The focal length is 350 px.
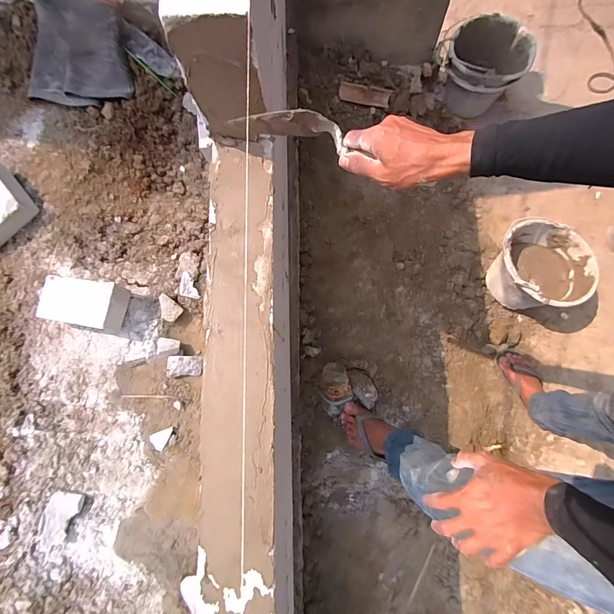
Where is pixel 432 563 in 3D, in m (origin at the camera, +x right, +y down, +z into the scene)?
(0.343, 0.696, 0.945)

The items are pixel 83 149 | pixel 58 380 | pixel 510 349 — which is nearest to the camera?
pixel 58 380

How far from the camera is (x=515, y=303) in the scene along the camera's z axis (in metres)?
1.157

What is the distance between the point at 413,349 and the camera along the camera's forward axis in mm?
1091

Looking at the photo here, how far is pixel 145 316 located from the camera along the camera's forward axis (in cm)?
94.2

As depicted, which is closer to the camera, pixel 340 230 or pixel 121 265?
pixel 121 265

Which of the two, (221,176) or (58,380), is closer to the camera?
(221,176)

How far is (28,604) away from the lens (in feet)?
2.509

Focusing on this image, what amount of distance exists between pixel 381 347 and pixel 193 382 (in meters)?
0.546

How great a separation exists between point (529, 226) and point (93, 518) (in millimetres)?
1438

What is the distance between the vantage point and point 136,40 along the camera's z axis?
3.672 feet

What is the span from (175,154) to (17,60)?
49.0cm

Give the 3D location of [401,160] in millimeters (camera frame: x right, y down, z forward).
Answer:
(114, -177, 418)

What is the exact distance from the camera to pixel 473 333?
1.171 metres

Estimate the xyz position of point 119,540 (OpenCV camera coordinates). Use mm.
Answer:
(-429, 535, 804)

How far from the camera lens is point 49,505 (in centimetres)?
81.5

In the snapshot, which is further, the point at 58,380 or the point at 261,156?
the point at 58,380

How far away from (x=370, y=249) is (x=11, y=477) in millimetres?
1113

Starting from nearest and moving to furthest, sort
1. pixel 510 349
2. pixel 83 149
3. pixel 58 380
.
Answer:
pixel 58 380 < pixel 83 149 < pixel 510 349

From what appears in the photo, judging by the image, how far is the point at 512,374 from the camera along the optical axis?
3.728 feet

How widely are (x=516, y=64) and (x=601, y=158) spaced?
123.6 cm

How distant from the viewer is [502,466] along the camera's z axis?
0.469 m

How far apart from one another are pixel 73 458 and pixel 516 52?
1854mm
